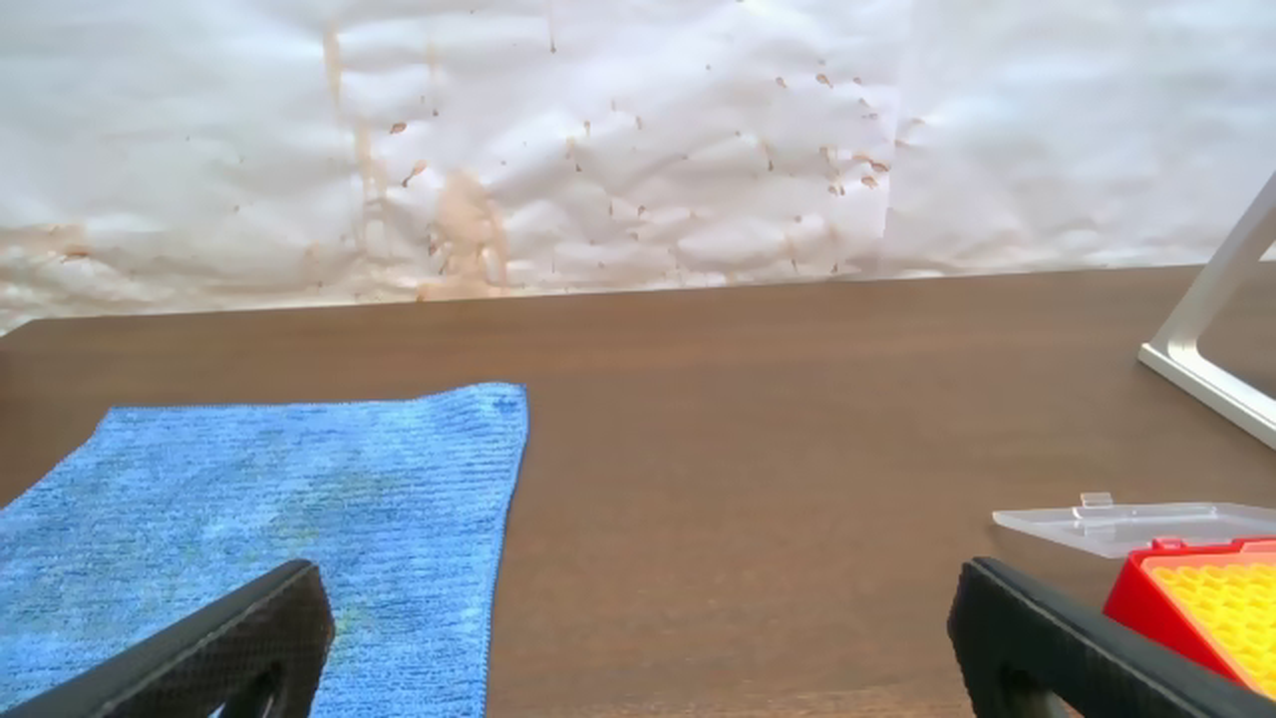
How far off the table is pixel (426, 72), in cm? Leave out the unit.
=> 20.2
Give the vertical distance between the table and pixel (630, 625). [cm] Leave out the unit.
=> 0.0
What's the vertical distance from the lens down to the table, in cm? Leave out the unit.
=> 25.7
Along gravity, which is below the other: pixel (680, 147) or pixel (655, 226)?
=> pixel (655, 226)
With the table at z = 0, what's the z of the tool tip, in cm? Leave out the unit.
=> 17.8
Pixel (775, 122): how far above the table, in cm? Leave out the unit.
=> 15.0
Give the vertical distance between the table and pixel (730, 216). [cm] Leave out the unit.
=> 6.6
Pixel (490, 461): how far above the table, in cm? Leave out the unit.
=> 0.0
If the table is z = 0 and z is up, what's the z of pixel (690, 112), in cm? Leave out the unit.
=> 16.1
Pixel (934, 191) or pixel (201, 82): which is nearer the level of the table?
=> pixel (934, 191)
